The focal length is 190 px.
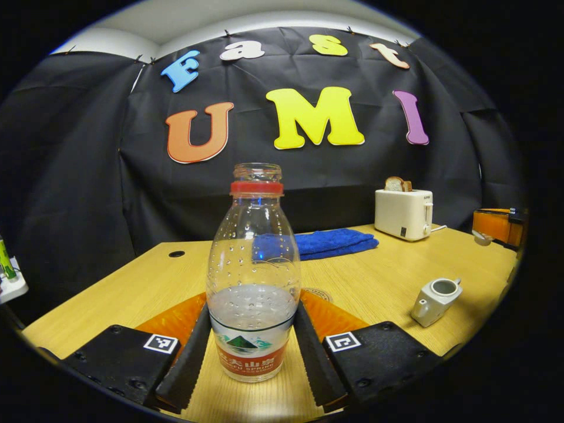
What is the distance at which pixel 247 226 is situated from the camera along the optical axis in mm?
95

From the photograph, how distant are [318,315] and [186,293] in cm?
29.4

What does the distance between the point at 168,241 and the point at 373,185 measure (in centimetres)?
85.0

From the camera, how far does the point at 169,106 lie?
1.964 feet

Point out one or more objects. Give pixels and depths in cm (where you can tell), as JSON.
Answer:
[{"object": "teapot", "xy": [434, 301]}, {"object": "toaster", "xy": [403, 212], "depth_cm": 48.5}, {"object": "worktop", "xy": [385, 282], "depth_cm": 28.9}, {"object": "coaster", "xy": [316, 291]}, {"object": "blue cloth", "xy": [333, 241], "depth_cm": 48.1}, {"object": "lid", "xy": [483, 237]}]

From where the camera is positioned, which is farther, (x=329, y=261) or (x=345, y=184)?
(x=345, y=184)

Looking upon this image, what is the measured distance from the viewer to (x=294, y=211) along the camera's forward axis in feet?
2.147

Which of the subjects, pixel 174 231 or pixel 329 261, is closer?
pixel 329 261

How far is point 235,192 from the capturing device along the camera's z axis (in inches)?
3.92

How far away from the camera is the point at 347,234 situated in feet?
1.745

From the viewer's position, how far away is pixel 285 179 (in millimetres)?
630

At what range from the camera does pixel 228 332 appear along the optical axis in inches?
3.50

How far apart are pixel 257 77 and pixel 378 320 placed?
0.918 metres

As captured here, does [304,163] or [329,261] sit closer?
[329,261]

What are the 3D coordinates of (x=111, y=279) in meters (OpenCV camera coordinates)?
(-0.401, 0.188, 0.280)

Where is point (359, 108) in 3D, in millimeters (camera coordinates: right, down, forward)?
(326, -461, 600)

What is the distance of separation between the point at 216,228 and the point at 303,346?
634mm

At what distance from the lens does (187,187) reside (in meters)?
0.622
